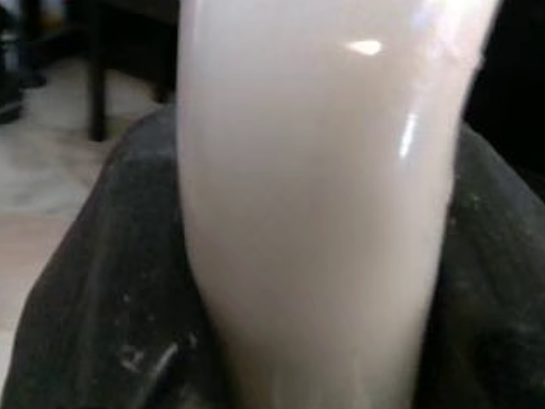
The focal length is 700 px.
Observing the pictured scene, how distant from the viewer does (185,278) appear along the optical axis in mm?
59

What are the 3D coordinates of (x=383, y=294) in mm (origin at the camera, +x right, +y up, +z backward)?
(9, -7, -59)

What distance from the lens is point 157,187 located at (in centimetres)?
6.2

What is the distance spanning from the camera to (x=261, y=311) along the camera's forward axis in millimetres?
59

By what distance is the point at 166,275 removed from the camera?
5.8cm

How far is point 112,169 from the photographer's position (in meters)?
0.068

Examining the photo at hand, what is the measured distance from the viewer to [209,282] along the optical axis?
59 millimetres

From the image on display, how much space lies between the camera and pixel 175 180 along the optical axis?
0.062 metres

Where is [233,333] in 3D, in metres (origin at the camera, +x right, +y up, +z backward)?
(-0.003, -0.011, -0.061)

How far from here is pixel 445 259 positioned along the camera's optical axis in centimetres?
6.1

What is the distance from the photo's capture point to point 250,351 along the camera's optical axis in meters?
0.061

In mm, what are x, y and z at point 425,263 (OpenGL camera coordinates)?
(12, -5, -59)
